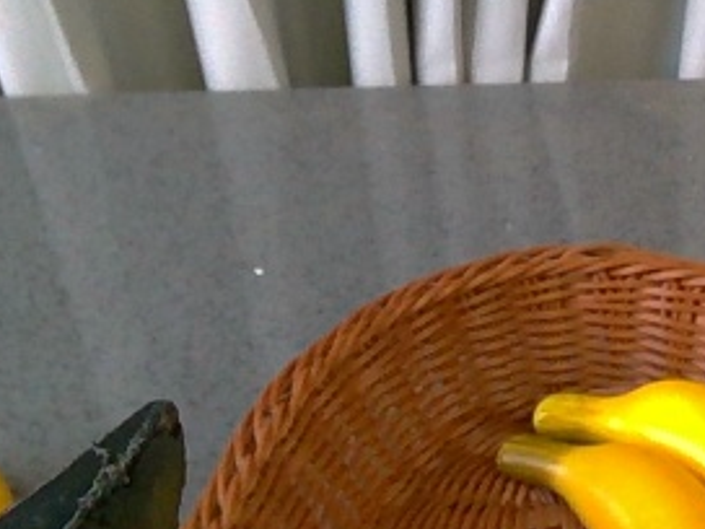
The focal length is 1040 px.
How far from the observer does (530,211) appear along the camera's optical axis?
0.548 m

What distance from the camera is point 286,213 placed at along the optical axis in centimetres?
57.4

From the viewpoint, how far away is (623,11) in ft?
2.107

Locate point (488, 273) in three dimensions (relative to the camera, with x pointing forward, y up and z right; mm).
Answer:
(397, -3, 53)

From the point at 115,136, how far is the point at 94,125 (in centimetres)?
2.4

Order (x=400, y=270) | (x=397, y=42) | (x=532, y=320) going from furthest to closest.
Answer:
(x=397, y=42) > (x=400, y=270) > (x=532, y=320)

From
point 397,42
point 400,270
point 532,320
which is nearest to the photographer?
point 532,320

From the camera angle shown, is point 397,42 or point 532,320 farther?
point 397,42

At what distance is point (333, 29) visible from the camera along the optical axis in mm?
698

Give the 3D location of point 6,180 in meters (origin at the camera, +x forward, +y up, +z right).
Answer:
(0.638, 0.050, -0.198)

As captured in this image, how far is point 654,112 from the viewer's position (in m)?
0.619

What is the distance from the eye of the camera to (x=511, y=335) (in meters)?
0.402

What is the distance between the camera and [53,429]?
0.461m

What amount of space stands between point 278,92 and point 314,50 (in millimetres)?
41

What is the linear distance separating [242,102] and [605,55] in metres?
0.240

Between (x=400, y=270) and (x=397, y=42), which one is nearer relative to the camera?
(x=400, y=270)

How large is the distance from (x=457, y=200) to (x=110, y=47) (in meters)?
0.292

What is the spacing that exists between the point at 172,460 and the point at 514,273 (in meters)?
0.304

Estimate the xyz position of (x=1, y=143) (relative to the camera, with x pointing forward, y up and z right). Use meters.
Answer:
(0.675, 0.076, -0.213)

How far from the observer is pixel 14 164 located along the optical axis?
0.652 metres

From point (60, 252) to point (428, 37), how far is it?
26.0 centimetres

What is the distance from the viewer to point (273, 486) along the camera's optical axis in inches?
13.61
